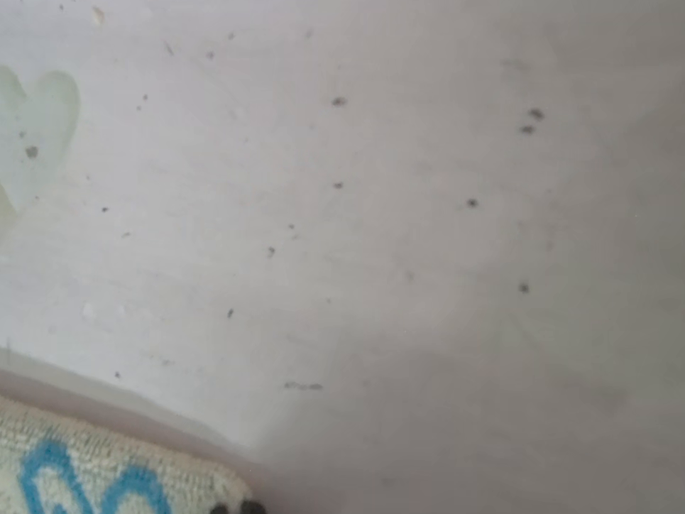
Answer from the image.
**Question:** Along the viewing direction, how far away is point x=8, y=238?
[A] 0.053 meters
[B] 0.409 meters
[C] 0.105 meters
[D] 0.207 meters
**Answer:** C

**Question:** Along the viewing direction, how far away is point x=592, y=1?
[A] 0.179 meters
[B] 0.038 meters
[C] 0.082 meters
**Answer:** C

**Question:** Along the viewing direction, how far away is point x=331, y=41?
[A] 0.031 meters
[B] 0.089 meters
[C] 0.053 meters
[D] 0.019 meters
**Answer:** B

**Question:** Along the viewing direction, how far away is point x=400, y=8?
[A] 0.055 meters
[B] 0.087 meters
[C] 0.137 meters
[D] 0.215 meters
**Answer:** B

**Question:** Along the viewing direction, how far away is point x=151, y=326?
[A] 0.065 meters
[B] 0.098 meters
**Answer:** B

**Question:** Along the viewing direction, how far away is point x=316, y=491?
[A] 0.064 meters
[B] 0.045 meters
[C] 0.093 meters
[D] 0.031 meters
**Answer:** C

